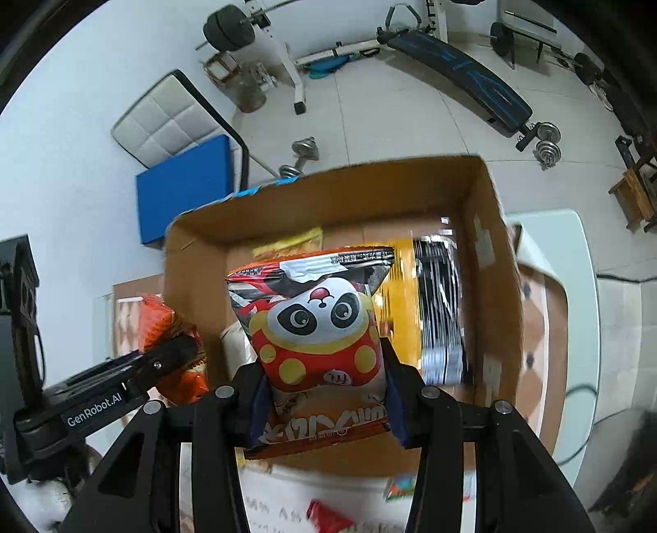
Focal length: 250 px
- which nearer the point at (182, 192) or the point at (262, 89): the point at (182, 192)
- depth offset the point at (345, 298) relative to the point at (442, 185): -0.13 m
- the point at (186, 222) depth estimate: 0.28 m
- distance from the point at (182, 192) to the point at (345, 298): 0.94 m
